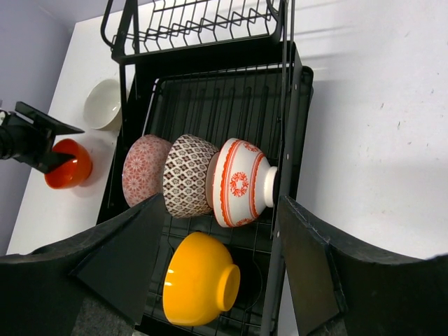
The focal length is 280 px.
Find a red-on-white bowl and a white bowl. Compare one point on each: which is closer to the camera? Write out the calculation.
Red-on-white bowl: at (245, 176), depth: about 30.4 cm
White bowl: at (101, 115), depth: about 60.7 cm
Compare the depths: 30.4 < 60.7
Closer to the camera: red-on-white bowl
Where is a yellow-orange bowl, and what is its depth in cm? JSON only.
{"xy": [201, 285], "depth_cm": 29.8}
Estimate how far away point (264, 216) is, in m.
0.395
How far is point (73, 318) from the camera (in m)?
0.068
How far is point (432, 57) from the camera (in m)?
0.381
